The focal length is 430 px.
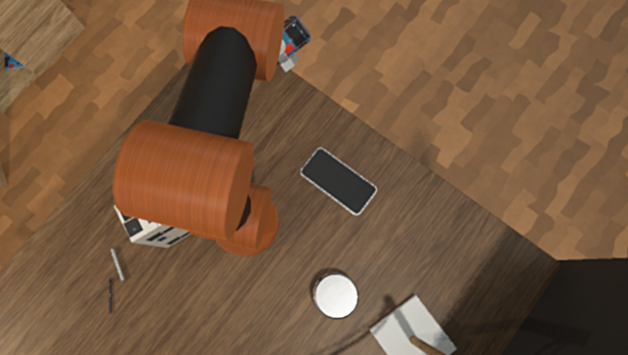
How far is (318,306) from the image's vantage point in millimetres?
825

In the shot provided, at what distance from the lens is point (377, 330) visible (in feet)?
2.746

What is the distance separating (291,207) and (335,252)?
127 millimetres

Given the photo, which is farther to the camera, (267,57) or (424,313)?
(424,313)

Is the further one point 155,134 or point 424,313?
point 424,313

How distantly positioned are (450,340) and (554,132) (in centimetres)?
137.3

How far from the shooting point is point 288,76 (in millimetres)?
956

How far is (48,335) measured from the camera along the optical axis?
2.726ft

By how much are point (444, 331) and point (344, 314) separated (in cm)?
18.9

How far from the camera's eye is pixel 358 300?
2.726 ft

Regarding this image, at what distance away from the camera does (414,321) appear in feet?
2.764

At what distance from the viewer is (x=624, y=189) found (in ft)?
6.050

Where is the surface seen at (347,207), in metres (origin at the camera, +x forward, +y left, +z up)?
(0.891, -0.067, -0.060)

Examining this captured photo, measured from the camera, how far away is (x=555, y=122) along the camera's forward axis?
1897 millimetres

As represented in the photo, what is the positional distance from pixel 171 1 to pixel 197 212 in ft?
6.212

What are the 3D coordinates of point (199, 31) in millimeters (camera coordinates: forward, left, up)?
(533, 145, 185)
